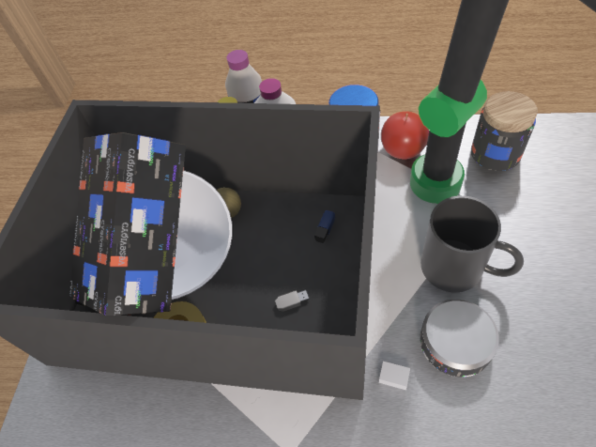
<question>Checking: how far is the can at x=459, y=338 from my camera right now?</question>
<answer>It's roughly 56.5 centimetres from the lens.</answer>
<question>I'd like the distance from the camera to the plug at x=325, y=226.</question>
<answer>68.3 centimetres, roughly.</answer>
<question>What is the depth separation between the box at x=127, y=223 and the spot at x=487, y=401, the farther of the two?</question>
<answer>Roughly 10.6 centimetres.</answer>
